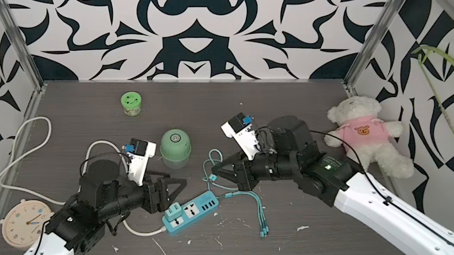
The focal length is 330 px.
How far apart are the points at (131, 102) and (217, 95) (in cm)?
34.0
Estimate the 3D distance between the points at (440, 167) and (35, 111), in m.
1.246
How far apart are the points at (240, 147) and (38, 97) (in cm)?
87.3
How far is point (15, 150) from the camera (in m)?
1.082
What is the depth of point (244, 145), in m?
0.657
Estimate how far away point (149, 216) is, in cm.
90.0
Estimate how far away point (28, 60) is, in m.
1.149
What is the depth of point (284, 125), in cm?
57.4
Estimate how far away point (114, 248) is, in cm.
85.0
